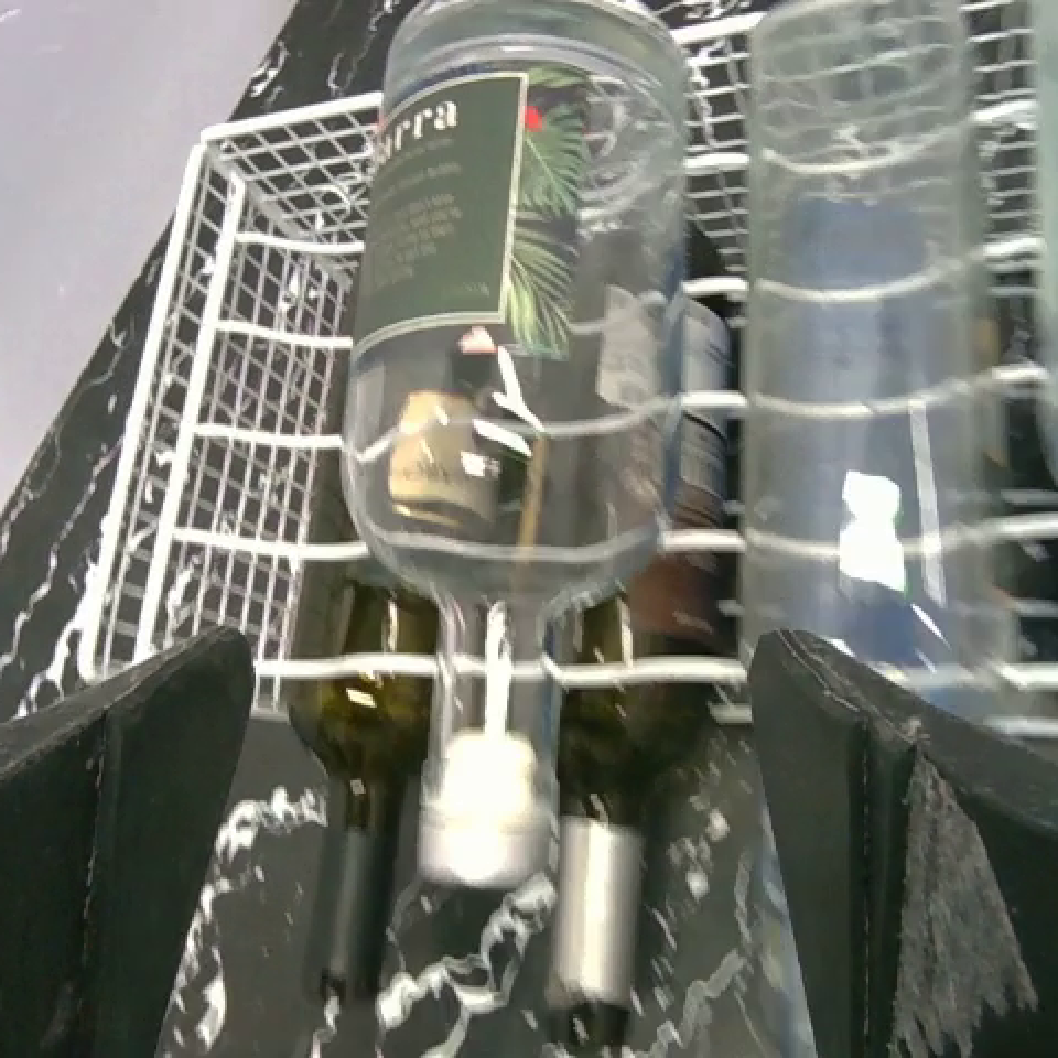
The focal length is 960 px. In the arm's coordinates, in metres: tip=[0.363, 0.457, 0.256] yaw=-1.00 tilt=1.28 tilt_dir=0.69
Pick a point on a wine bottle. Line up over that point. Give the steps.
Wine bottle: pixel (631, 726)
Where the gripper would land: (689, 757)
Gap right in the picture ~ -0.031 m
Gap up in the picture ~ 0.020 m
Picture right, in the arm's axes = (cos(yaw), sin(yaw)) = (cos(-1.00), sin(-1.00)) = (0.540, -0.841)
Picture up, in the arm's axes = (-sin(yaw), cos(yaw)) = (0.841, 0.540)
Move = gap right * picture right + gap up * picture up = -0.031 * (0.540, -0.841) + 0.020 * (0.841, 0.540) = (0.000, 0.037) m
Goal = tip + move = (0.363, 0.457) + (0.000, 0.037) = (0.363, 0.494) m
Distance to move = sqrt(0.000**2 + 0.037**2) = 0.037 m
Already lined up (within 0.02 m)? 0.037 >= 0.02, so no
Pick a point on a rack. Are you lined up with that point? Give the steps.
Rack: pixel (203, 556)
Where the gripper would land: (689, 757)
Gap right in the picture ~ -0.173 m
Gap up in the picture ~ 0.084 m
Picture right, in the arm's axes = (cos(yaw), sin(yaw)) = (cos(-1.00), sin(-1.00)) = (0.540, -0.841)
Picture up, in the arm's axes = (-sin(yaw), cos(yaw)) = (0.841, 0.540)
Move = gap right * picture right + gap up * picture up = -0.173 * (0.540, -0.841) + 0.084 * (0.841, 0.540) = (-0.023, 0.191) m
Goal = tip + move = (0.363, 0.457) + (-0.023, 0.191) = (0.340, 0.648) m
Distance to move = sqrt((-0.023)**2 + 0.191**2) = 0.192 m
Lined up (within 0.02 m)? 0.192 >= 0.02, so no
